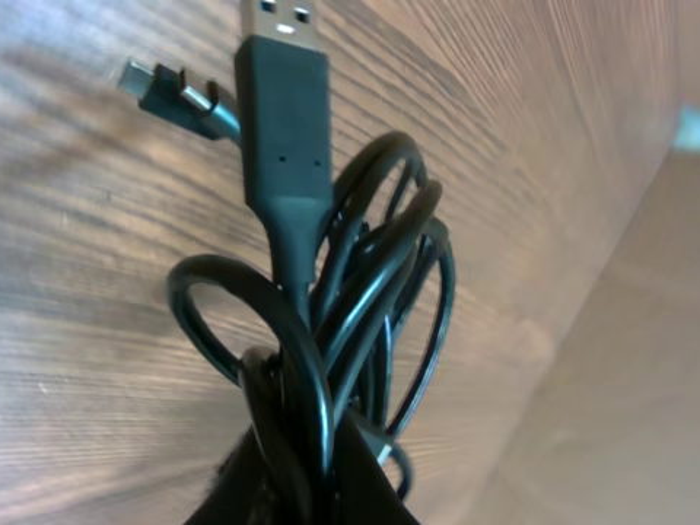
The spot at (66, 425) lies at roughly 0.205 m from the camera.
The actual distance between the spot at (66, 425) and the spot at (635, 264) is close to 0.814 m.
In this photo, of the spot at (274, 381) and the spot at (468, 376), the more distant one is the spot at (468, 376).
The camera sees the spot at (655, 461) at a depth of 0.698 m.
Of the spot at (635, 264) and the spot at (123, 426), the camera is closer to the spot at (123, 426).
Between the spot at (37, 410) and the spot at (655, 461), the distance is 0.788 m.
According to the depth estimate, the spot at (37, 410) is 0.193 m from the camera.
